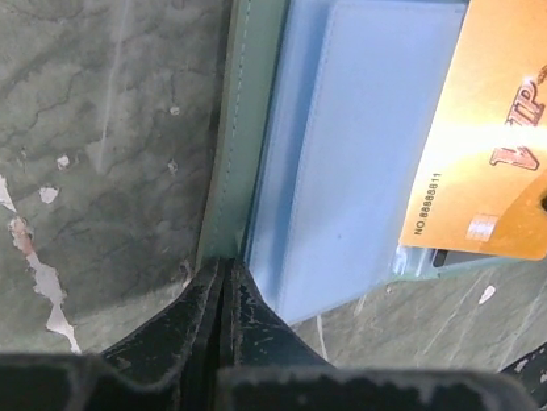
(1) Find the distance between point (180, 258) and the camera. Answer in centimeters. A rough figure will do. Digits only.
Solution: 15
(2) What distance separates point (291, 406) from the camera, in centimeters? A rough figure will do. Digits only.
Solution: 3
(3) In this picture, how far from the camera is point (509, 100), in centimeters? A rough figure will do. Digits only.
Solution: 16
(4) Point (246, 360) and point (410, 294): which of them is farther from the lens?
Solution: point (410, 294)
